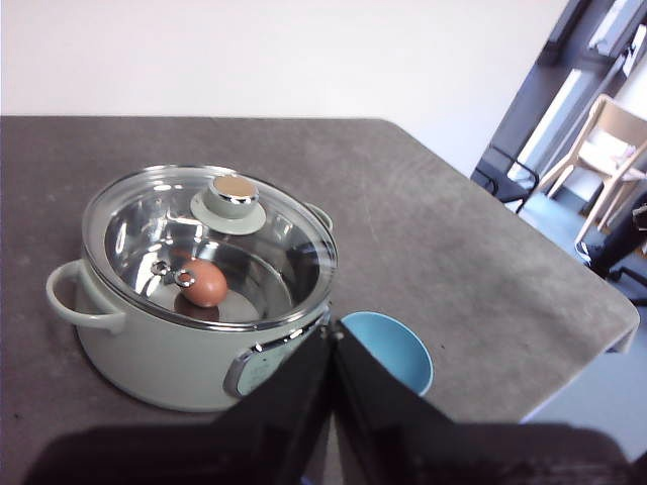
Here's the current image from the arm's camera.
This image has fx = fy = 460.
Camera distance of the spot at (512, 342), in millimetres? 680
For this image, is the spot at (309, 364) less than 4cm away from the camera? no
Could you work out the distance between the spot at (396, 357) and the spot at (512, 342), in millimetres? 243
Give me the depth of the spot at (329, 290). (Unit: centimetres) 44.2
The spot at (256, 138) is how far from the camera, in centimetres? 92.3
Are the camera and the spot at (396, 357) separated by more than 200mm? yes
